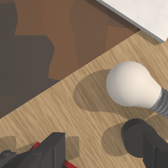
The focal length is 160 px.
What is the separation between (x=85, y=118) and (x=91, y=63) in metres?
0.06

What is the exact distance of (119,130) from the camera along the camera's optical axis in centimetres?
18.0

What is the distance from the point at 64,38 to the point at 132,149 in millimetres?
140

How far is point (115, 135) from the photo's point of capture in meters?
0.18

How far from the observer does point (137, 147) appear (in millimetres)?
158

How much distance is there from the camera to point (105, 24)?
0.18 metres

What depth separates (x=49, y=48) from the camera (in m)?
0.18

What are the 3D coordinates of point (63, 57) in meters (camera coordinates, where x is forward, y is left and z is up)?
(0.183, 0.022, 0.030)

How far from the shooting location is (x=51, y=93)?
0.18 meters

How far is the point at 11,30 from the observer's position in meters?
0.19

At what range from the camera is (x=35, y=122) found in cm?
18.8

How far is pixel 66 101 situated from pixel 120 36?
0.317 feet

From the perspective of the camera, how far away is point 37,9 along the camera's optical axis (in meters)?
0.18

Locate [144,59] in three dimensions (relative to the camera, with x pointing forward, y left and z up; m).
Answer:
(0.175, -0.069, 0.028)

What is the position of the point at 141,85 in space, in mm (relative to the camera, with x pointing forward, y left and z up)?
(133, -50, -1)
